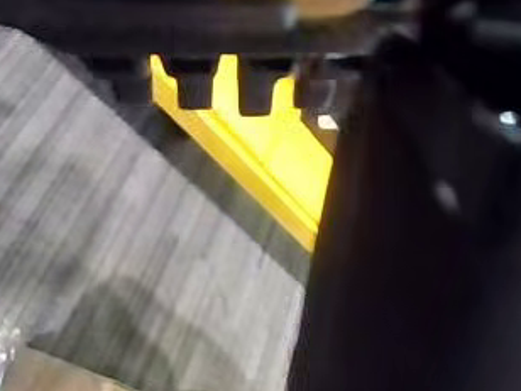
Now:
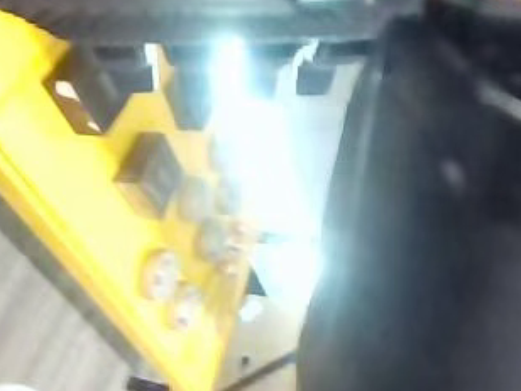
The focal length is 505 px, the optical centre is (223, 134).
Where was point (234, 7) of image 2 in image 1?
moved
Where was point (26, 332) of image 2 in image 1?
hidden
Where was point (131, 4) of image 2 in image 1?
moved
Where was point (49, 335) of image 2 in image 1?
hidden
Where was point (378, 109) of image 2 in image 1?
moved
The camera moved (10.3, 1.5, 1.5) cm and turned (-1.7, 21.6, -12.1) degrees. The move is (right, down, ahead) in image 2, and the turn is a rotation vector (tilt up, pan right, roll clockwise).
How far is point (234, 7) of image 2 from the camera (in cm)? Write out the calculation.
In image 1: it moved, so can't triangulate
Depth by eye ≈ 6.2 cm
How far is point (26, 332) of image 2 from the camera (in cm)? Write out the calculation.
In image 1: hidden, so can't triangulate
Depth by eye ≈ 105.6 cm
